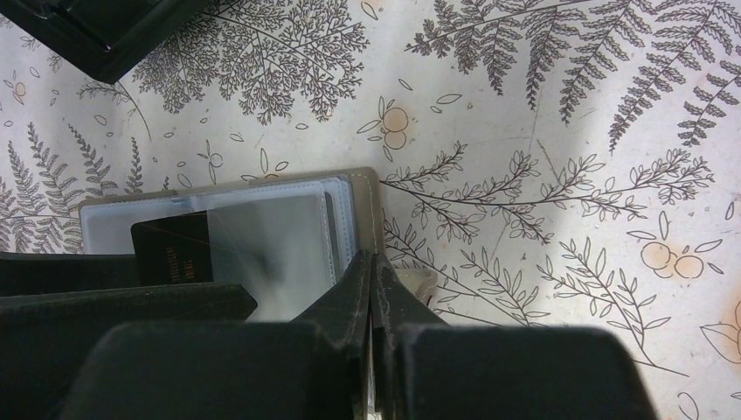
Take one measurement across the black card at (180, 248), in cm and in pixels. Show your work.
Actual span ≈ 3.1 cm
Edge pixels: (134, 253), (209, 246)
Span in the image = √((209 - 134)² + (253 - 246)²) = 75 px
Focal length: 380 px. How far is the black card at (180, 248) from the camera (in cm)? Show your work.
Depth = focal length × actual span / span in the image = 380 × 3.1 / 75 = 15.7 cm
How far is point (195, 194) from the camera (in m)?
0.176
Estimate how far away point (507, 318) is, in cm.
14.5
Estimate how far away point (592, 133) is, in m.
0.132
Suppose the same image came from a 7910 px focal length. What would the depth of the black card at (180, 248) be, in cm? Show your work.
Depth = focal length × actual span / span in the image = 7910 × 3.1 / 75 = 326.9 cm
